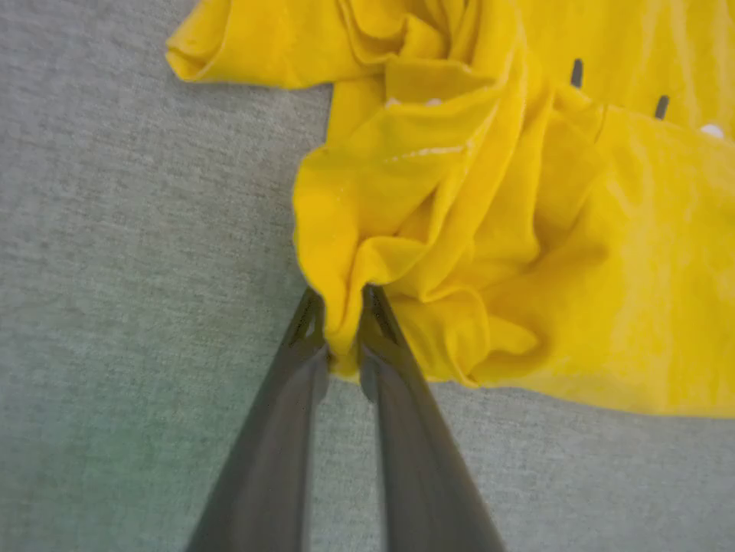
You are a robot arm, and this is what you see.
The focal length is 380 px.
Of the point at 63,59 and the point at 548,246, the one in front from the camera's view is the point at 63,59.
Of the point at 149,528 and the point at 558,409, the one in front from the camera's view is the point at 149,528.
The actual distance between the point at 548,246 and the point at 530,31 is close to 6.1 centimeters.
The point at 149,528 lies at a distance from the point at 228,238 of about 7.9 centimeters.
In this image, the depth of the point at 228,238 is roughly 9.1 centimeters.
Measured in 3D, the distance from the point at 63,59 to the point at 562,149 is 12.9 centimeters.
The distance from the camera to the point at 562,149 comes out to 10.7 centimeters.
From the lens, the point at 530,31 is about 10.7 centimeters away.
